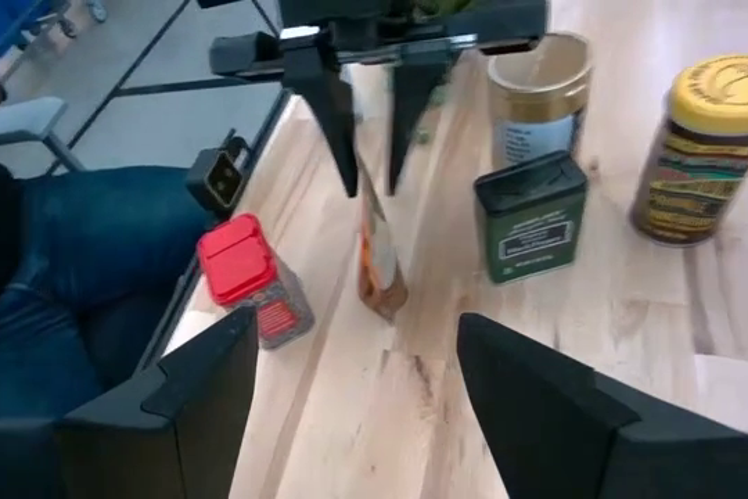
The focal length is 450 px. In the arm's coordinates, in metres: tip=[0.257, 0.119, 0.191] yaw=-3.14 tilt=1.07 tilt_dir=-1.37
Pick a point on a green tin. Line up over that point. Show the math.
Green tin: at (531, 194)
Where the gripper would land: (458, 490)
Offset right in the picture ≈ 0.073 m
Offset up in the picture ≈ 0.128 m
Picture right, in the arm's axes = (cos(yaw), sin(yaw)) = (cos(-3.14), sin(-3.14)) = (-1.000, -0.002)
Picture up, in the arm's axes = (-sin(yaw), cos(yaw)) = (0.002, -1.000)
Move = offset right · picture right + offset up · picture up = 0.073 · (-1.000, -0.002) + 0.128 · (0.002, -1.000) = (-0.073, -0.128) m
Target = tip + move = (0.257, 0.119) + (-0.073, -0.128) = (0.184, -0.009) m
Length of the move = √((-0.073)² + (-0.128)²) = 0.147 m
Lined up before moving (within 0.02 m)? 0.147 ≥ 0.02, so no
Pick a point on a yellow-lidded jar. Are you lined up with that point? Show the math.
Yellow-lidded jar: at (707, 146)
Where the gripper would land: (458, 490)
Offset right in the picture ≈ 0.158 m
Offset up in the picture ≈ 0.131 m
Picture right, in the arm's axes = (cos(yaw), sin(yaw)) = (cos(-3.14), sin(-3.14)) = (-1.000, -0.002)
Picture up, in the arm's axes = (-sin(yaw), cos(yaw)) = (0.002, -1.000)
Move = offset right · picture right + offset up · picture up = 0.158 · (-1.000, -0.002) + 0.131 · (0.002, -1.000) = (-0.158, -0.131) m
Target = tip + move = (0.257, 0.119) + (-0.158, -0.131) = (0.099, -0.012) m
Length of the move = √((-0.158)² + (-0.131)²) = 0.205 m
Lined up (within 0.02 m)? 0.205 ≥ 0.02, so no
